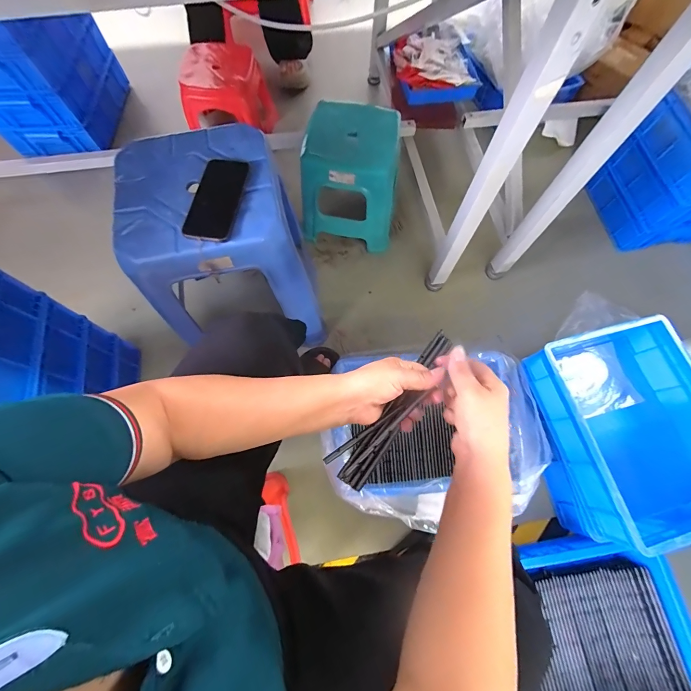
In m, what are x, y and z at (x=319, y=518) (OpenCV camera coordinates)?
(-0.064, 0.424, 0.780)

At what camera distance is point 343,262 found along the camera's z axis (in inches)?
39.93

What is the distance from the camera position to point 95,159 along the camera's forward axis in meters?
0.944

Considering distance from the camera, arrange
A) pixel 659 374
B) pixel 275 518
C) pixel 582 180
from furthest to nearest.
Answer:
pixel 659 374 > pixel 582 180 > pixel 275 518

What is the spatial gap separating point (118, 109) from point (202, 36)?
49.3 centimetres

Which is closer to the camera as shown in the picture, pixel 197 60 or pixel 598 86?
pixel 197 60

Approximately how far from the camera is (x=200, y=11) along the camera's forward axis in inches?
35.07

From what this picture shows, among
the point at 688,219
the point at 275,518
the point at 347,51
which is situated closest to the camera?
the point at 275,518

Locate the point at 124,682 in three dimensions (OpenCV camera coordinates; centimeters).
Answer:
(-11.7, 17.9, 16.9)

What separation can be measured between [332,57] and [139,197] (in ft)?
3.718

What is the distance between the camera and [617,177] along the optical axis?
961mm

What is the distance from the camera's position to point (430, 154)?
1.074m

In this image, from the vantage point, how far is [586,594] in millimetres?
670

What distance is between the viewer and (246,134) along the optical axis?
1.924ft

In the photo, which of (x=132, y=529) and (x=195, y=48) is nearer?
(x=132, y=529)

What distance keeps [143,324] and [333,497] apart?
727mm

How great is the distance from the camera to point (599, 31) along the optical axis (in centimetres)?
92.1

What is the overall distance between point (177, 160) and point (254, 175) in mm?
146

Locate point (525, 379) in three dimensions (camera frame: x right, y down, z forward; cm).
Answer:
(42.6, 8.0, 75.3)

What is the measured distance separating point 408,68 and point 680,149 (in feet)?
2.524

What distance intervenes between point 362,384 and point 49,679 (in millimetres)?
277

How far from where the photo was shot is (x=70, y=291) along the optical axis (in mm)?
1432
